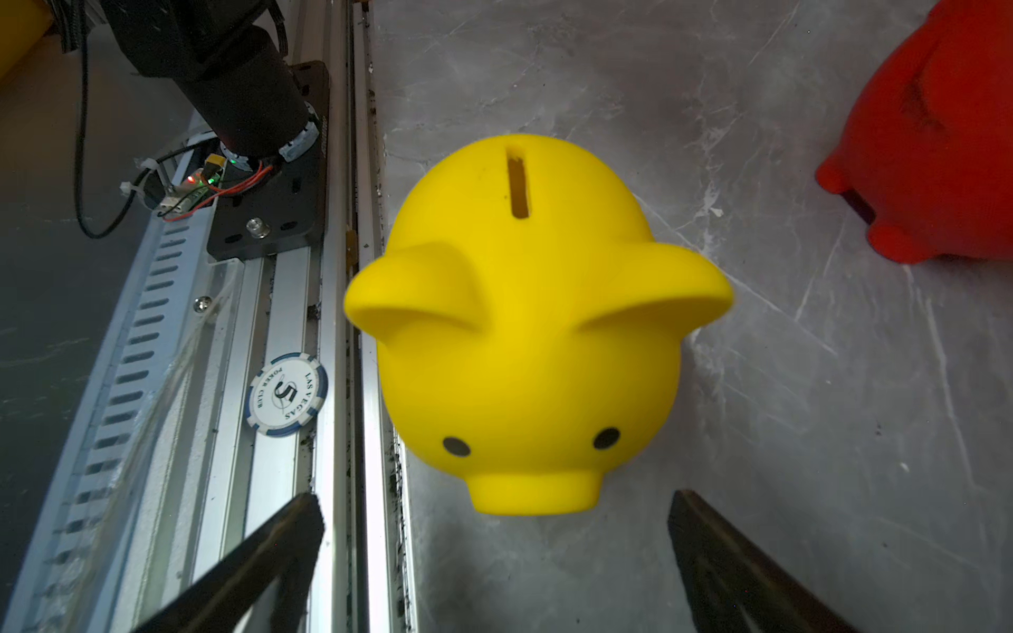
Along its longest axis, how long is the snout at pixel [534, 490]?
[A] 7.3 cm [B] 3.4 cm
B
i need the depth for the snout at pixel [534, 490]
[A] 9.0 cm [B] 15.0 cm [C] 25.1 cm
A
